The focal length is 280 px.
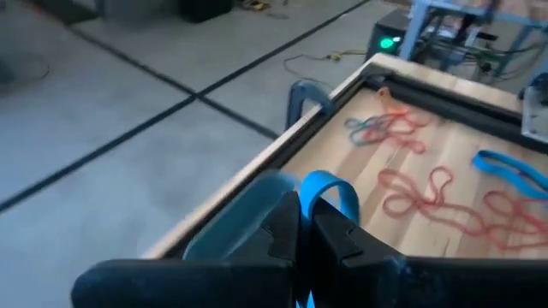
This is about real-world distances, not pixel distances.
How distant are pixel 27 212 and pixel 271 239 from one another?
1748 millimetres

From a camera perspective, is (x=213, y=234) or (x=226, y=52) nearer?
(x=213, y=234)

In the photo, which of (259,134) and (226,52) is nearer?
(259,134)

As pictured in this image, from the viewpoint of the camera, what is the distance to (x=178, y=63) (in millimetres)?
2392

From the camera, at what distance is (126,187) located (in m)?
1.44

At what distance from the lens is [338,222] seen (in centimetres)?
7.7

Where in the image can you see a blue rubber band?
(330, 190)

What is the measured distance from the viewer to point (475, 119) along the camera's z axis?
0.49 m

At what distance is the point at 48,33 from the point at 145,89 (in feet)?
5.21

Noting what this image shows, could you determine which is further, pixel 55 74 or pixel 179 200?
pixel 55 74

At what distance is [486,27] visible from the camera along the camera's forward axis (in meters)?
2.72

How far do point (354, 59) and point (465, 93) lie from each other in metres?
2.15

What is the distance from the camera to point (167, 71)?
2.29 metres

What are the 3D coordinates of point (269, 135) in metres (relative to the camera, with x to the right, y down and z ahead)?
(-0.042, -0.132, 1.764)

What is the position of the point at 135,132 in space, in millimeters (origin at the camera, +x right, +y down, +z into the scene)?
(-888, -154, 1750)

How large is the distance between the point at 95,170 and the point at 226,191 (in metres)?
1.48

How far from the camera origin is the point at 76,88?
6.800 feet

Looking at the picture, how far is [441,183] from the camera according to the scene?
0.40m
